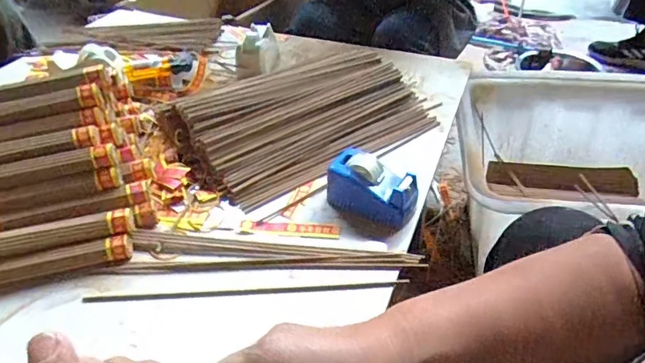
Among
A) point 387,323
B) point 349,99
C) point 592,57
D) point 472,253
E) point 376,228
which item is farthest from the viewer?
point 592,57

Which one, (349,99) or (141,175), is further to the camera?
(349,99)

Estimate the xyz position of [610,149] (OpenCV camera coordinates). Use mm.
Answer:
(638, -71, 1024)

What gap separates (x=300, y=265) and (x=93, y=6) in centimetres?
219.8

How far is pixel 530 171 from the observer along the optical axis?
105.3 centimetres

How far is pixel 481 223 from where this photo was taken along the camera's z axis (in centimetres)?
94.2

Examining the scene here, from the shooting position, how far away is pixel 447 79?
2.511 feet

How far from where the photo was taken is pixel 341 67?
0.688 metres

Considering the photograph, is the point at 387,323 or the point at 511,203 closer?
the point at 387,323

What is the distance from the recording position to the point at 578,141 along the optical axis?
1.025 meters

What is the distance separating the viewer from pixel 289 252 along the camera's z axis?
0.491 metres

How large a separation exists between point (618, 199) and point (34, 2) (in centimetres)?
245.8

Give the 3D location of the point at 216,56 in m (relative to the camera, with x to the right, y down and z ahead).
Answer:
(-0.195, -0.231, 0.856)

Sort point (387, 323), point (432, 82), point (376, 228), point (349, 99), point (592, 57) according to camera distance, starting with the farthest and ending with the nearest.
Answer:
point (592, 57) → point (432, 82) → point (349, 99) → point (376, 228) → point (387, 323)

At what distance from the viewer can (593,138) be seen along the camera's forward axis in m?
1.016

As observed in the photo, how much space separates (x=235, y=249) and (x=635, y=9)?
1662 millimetres

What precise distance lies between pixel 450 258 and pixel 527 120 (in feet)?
1.149

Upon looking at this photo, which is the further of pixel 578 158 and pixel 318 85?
pixel 578 158

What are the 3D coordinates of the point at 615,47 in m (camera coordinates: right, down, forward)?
(1.038, -0.474, 1.631)

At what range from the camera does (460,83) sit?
29.48 inches

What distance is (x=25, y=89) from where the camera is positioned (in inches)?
21.02

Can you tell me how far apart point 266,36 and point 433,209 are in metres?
0.540

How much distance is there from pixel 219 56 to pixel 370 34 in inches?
15.20
